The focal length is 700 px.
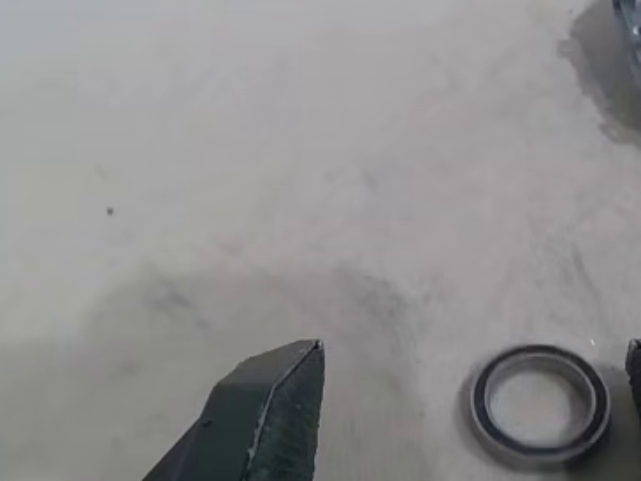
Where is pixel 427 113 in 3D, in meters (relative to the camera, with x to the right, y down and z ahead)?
(0.023, -0.027, 0.150)

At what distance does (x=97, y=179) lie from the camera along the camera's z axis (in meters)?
0.153

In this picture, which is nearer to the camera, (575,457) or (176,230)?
(575,457)

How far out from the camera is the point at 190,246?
136 millimetres

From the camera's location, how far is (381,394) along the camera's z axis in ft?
0.343

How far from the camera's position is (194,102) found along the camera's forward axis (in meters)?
0.166

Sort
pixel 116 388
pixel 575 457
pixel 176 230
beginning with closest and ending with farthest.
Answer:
pixel 575 457 < pixel 116 388 < pixel 176 230

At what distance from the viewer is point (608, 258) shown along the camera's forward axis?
0.370 ft

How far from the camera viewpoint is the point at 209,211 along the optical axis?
0.141m

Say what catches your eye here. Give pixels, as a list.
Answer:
- tiny ring (541, 404)

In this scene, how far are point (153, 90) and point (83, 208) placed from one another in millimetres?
38

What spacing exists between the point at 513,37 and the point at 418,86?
0.029m

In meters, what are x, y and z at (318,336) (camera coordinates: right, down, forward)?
(0.000, 0.016, 0.114)

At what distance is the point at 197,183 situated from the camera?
147mm

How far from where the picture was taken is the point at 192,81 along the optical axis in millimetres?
172

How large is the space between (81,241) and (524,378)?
89 millimetres

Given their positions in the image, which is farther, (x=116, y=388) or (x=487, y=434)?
(x=116, y=388)

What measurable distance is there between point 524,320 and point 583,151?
4.4cm
